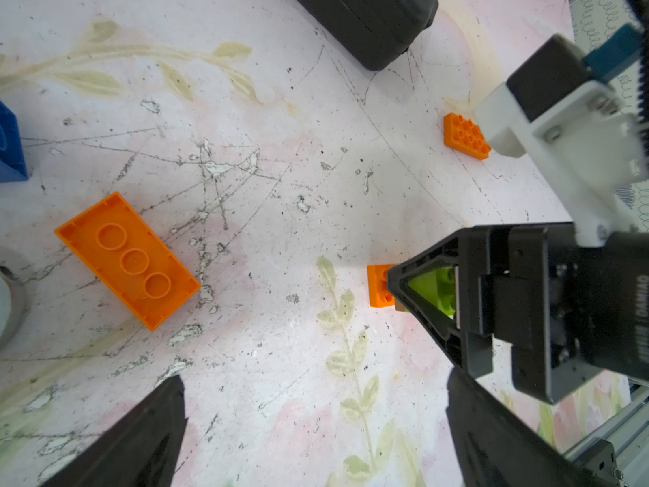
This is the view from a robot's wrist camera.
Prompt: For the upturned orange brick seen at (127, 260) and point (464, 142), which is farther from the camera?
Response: Point (464, 142) lies farther out.

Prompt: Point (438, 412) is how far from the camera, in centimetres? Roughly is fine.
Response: The camera is 25 cm from point (438, 412).

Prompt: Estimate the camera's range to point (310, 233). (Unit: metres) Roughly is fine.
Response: Close to 0.21 m.

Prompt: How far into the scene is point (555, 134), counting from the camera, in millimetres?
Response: Estimated at 134 mm.

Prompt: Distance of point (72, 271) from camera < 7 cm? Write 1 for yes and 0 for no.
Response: 0

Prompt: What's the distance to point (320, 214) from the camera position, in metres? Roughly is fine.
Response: 0.21 m, roughly.

